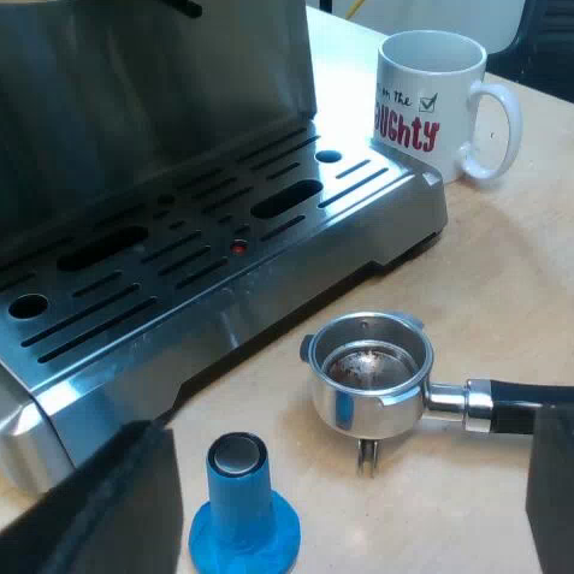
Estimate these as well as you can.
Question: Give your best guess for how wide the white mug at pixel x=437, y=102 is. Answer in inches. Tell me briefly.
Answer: 4.3 inches

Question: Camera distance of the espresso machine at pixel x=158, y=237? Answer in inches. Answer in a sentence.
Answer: It's 16.9 inches away.

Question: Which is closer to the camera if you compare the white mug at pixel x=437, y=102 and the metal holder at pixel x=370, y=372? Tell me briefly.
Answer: The metal holder, by the look of it.

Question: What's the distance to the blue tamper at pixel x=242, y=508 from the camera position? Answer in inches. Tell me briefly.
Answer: 11.8 inches from the camera.

